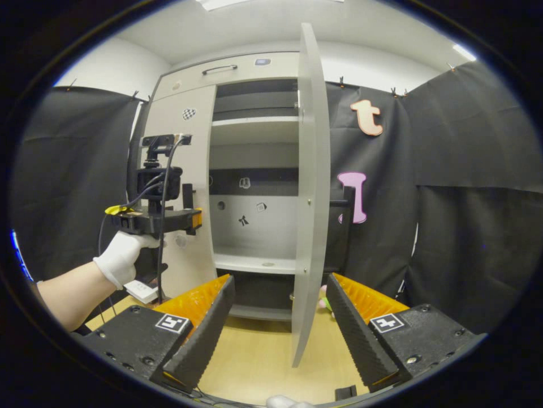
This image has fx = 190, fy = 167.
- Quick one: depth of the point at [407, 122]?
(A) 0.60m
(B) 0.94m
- A
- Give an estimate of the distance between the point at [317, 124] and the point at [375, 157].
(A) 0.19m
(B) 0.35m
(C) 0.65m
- C
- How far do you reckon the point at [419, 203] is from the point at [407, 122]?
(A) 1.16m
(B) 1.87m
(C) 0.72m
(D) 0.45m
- D
